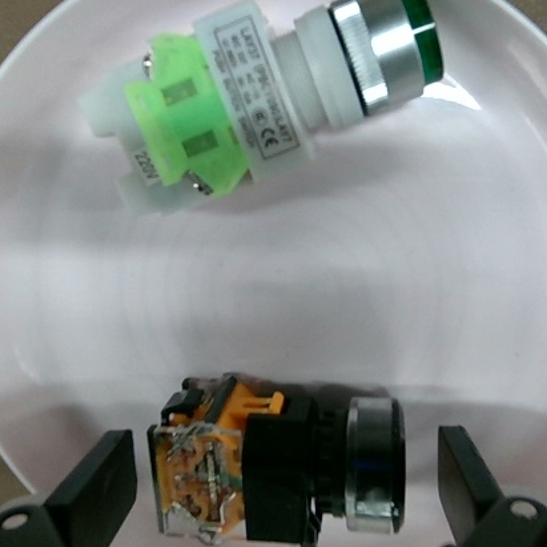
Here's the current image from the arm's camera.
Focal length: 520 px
Estimate the physical length of the component @ <253, 461> from the picture. (in meters) Leave out the unit.
=> 0.067
How far away from the viewer does the component @ <253, 461> sit? (in meters) Leave out the unit.
=> 0.132
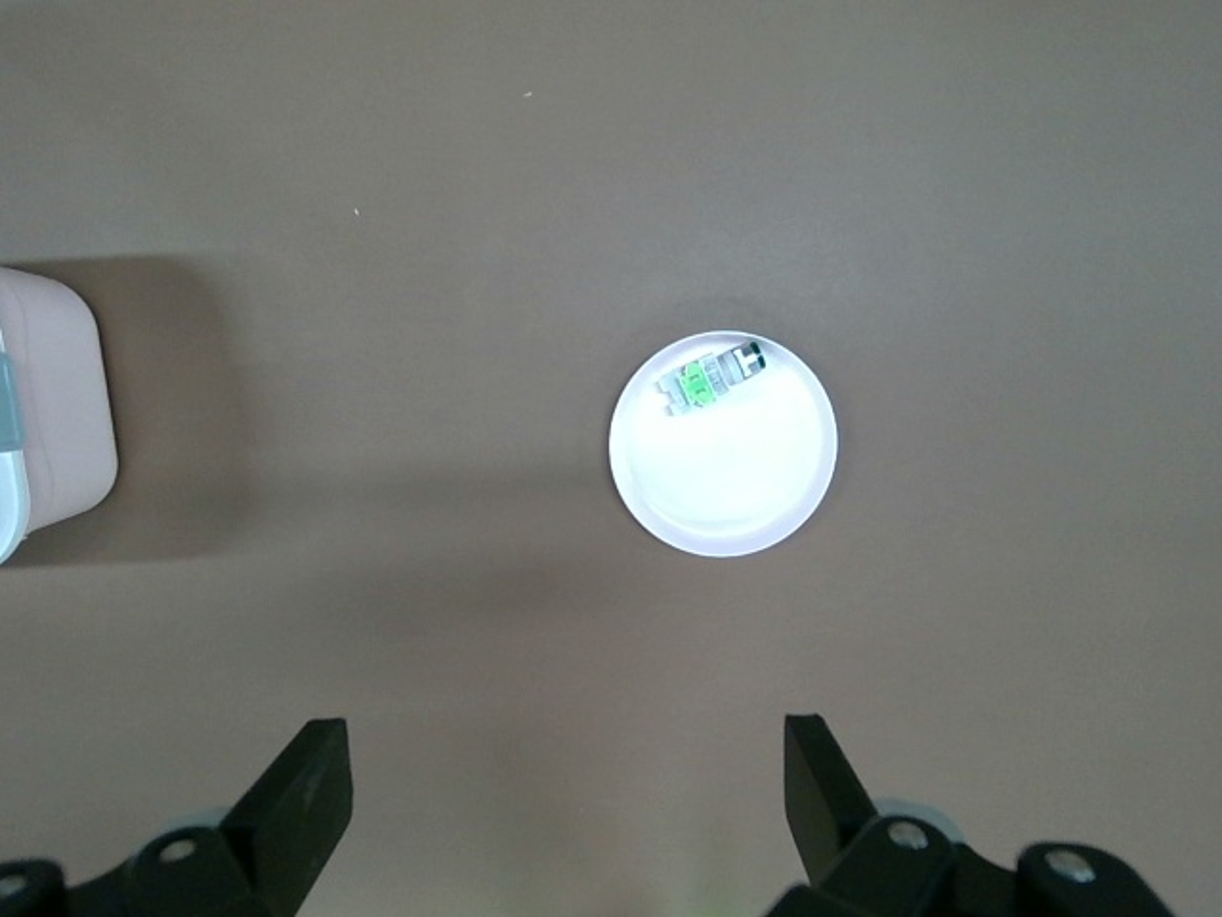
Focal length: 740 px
How far away from the viewer does the plate sit? (in meters) Leave out the unit.
=> 0.617
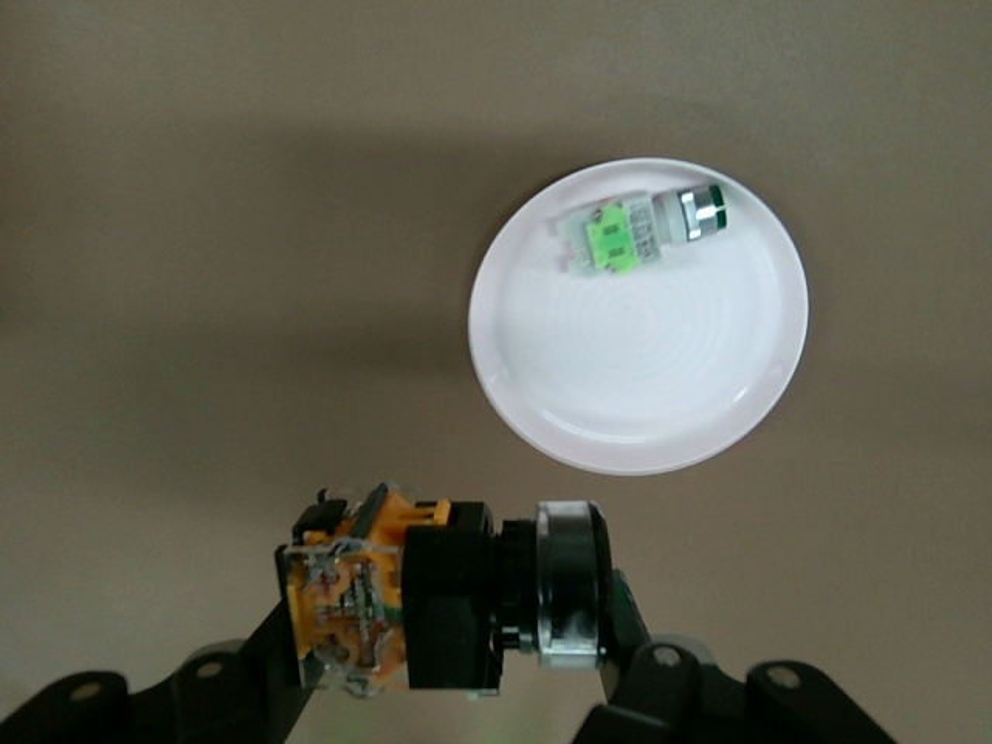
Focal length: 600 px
How far away from the viewer does the plate sit? (in meters) Leave out the unit.
=> 0.359
